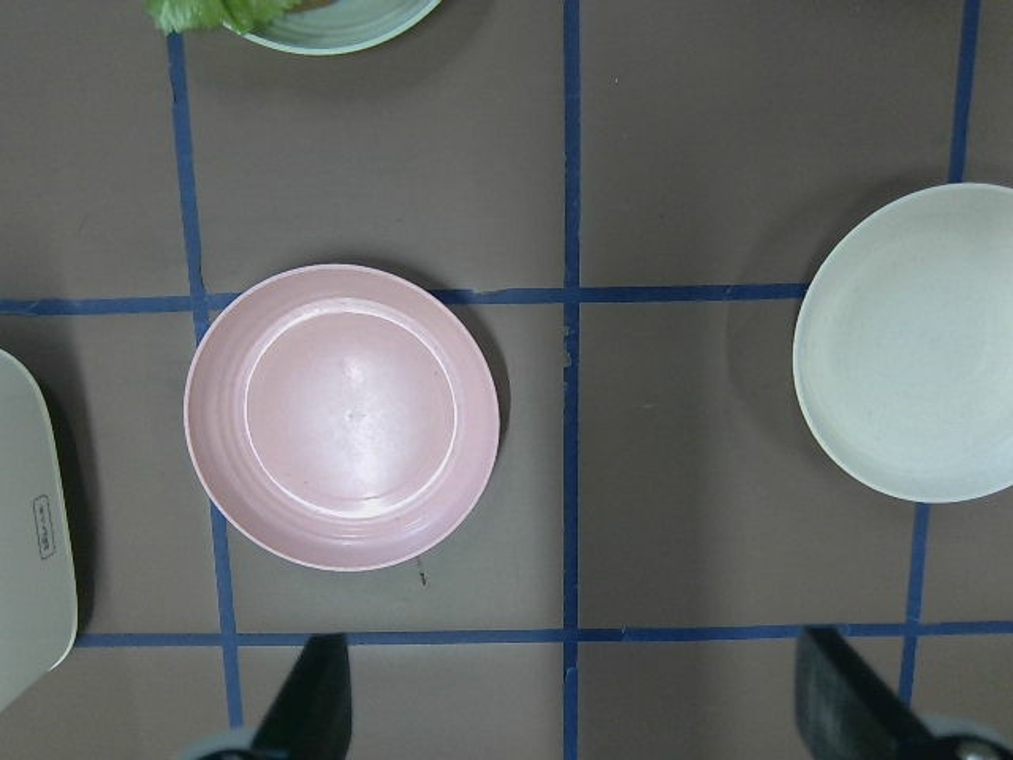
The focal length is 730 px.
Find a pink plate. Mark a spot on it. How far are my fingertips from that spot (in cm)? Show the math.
Where the fingertips would meet: at (567, 645), depth: about 16.0 cm
Pink plate: at (341, 417), depth: about 49.3 cm
Forward = object depth - fingertip depth = 49.3 - 16.0 = 33.3 cm
Right of the fingertips: about -12.8 cm
Down from the fingertips: about -3.3 cm
Total distance = sqrt(forward^2 + right^2 + down^2) = sqrt(33.3^2 + (-12.8)^2 + (-3.3)^2) = 35.8 cm
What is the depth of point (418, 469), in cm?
50.0
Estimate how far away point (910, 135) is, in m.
0.460
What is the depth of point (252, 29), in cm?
43.0
